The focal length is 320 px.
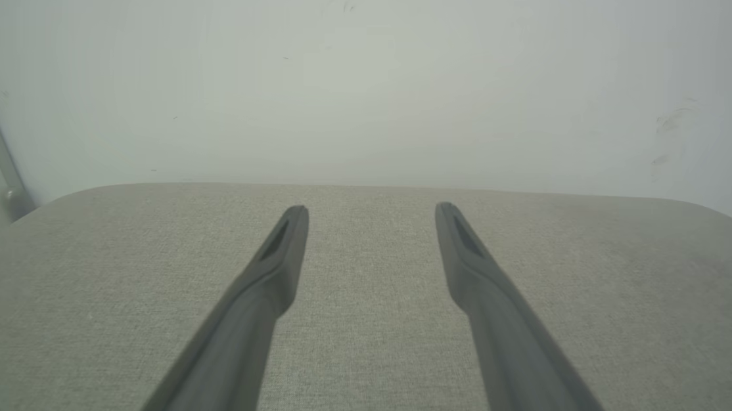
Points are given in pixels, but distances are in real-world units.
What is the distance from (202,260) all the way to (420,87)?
472 millimetres

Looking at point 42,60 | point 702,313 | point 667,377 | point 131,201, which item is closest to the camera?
point 667,377

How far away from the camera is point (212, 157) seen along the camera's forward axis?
2.142 ft

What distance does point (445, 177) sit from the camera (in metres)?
0.693

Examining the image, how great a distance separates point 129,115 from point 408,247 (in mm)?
590

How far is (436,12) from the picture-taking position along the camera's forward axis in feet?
1.761

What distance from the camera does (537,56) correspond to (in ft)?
1.900

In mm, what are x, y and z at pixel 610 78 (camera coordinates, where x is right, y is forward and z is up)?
(500, 605, 260)

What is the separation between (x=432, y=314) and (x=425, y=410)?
7.7 centimetres

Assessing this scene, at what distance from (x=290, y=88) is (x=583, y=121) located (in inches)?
23.96

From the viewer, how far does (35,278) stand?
0.962ft

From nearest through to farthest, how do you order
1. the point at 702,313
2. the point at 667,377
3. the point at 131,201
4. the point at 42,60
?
the point at 667,377 → the point at 702,313 → the point at 131,201 → the point at 42,60

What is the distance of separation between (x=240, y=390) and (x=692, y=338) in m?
0.376

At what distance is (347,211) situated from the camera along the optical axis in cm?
41.8

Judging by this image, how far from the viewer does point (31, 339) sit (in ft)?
0.778

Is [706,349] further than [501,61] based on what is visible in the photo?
No

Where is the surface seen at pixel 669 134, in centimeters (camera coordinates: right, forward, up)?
(70.3, 67.5, 16.2)

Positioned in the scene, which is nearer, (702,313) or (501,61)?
(702,313)

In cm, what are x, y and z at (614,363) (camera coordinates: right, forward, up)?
(19.3, 23.7, -12.4)

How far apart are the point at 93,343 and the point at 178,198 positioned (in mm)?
232

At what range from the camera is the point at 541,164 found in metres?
0.693

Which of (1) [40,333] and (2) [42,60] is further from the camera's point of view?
(2) [42,60]

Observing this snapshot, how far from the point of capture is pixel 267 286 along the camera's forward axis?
0.079 metres
